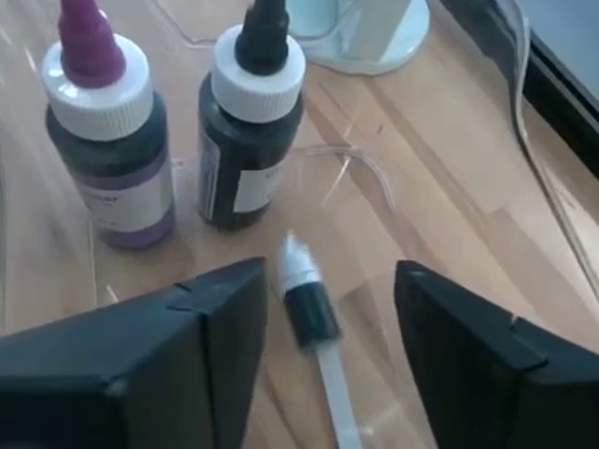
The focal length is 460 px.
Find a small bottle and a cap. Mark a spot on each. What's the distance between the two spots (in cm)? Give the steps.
Small bottle: pixel (106, 118), depth ≈ 12.0 cm
Cap: pixel (259, 66), depth ≈ 13.0 cm
Offset in the image plane ≈ 4.3 cm
Depth offset = 13.0 - 12.0 = 1.0 cm
Straight-line distance = sqrt(offset in the image plane^2 + depth offset^2) = sqrt(4.3^2 + 1.0^2) = 4.4 cm
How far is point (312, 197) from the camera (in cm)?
23.3
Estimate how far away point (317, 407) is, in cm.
18.9
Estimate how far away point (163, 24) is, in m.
0.26
